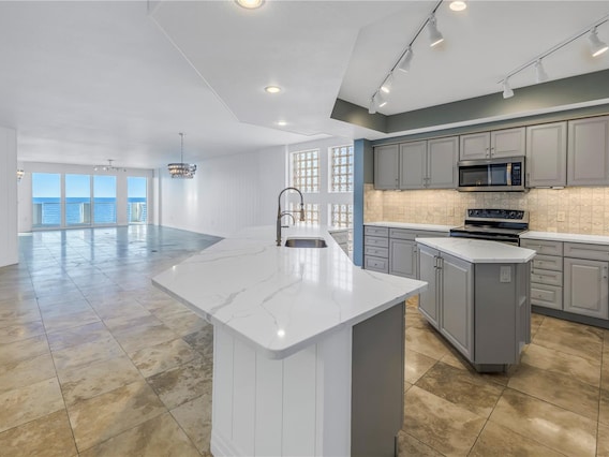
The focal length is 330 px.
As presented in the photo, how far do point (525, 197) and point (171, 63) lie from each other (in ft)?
15.1

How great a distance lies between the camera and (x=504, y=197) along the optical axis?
4.59m

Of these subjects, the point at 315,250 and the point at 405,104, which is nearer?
the point at 315,250

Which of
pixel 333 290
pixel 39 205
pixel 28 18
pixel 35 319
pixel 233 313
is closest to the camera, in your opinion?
pixel 233 313

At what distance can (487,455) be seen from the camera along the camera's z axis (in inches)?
67.9

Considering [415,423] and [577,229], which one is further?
[577,229]

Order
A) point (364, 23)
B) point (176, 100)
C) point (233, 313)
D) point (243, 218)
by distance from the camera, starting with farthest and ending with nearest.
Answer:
point (243, 218) > point (176, 100) > point (364, 23) > point (233, 313)

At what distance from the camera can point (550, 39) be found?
2.79 m

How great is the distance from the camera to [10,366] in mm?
2518

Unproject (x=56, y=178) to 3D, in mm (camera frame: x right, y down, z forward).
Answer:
(-9396, -1884, 12162)

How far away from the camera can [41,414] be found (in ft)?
6.48

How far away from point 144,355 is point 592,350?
155 inches

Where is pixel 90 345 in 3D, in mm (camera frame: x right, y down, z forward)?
(-1917, 1052, 2885)

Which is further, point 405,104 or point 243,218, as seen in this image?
point 243,218

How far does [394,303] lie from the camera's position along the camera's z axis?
136cm

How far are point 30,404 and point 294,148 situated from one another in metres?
6.67

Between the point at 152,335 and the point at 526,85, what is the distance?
4901 millimetres

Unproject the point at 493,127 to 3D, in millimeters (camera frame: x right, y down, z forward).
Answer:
(2502, -1341, 4376)

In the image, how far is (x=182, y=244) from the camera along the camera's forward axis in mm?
8918

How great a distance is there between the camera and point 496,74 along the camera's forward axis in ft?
11.6

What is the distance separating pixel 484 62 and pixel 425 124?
60.0 inches

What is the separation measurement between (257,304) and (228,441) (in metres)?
0.81

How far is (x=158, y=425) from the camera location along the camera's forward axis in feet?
6.24
